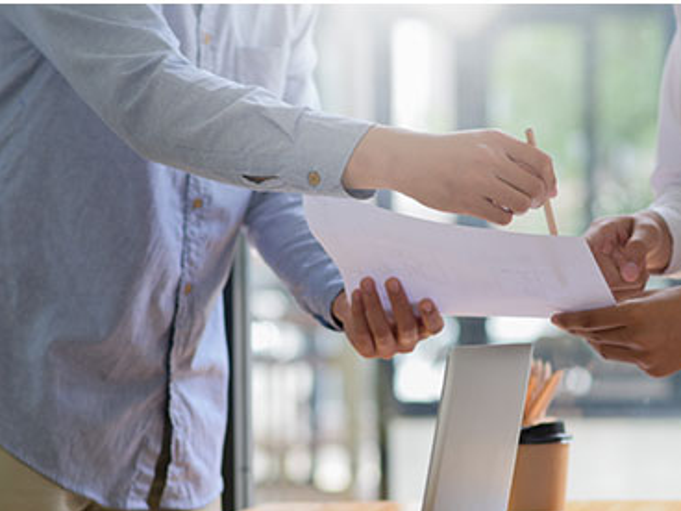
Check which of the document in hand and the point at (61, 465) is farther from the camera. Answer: The point at (61, 465).
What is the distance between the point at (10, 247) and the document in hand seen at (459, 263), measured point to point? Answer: 0.7 m.
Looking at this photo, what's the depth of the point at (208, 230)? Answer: 2.4 m.
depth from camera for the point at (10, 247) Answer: 2.2 m.
